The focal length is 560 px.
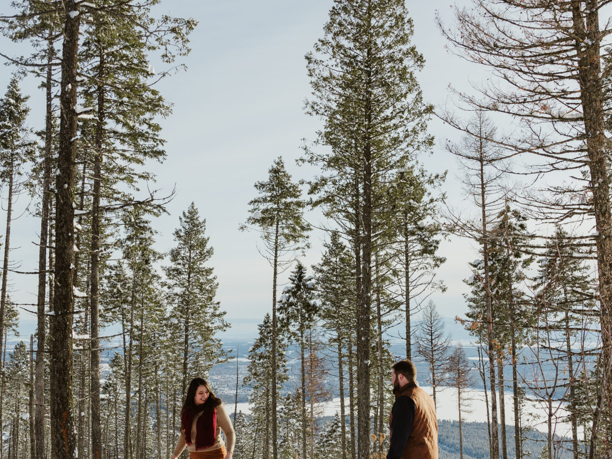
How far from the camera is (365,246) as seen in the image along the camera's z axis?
16.0 meters

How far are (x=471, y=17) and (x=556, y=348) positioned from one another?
5178 millimetres

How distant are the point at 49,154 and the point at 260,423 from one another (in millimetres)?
33281

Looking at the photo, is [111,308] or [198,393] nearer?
[198,393]

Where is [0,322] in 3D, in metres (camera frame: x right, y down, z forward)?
(-12.09, 3.67, 21.37)

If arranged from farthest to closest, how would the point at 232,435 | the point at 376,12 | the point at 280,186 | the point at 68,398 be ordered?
the point at 280,186, the point at 376,12, the point at 68,398, the point at 232,435

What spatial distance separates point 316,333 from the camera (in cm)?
3624

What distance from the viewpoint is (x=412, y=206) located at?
17.6 meters

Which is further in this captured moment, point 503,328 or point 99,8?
point 503,328

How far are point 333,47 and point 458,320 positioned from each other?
11241 millimetres

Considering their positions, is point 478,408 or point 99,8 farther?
point 478,408

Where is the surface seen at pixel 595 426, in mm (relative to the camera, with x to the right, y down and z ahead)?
(3359, 2304, 6750)

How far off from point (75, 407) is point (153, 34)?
2573 cm

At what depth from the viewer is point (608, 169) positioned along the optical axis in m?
8.48

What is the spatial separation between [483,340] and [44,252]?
1261cm

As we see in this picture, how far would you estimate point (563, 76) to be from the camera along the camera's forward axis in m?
8.51

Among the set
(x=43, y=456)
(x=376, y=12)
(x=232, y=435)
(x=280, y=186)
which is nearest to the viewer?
(x=232, y=435)

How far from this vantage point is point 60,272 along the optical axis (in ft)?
29.5

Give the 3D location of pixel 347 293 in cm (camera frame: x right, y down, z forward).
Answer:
(208, 337, 2958)

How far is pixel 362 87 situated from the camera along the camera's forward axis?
1647 cm

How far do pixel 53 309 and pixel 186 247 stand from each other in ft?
68.5

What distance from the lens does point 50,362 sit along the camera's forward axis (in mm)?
8761

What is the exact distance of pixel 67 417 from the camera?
8.46m
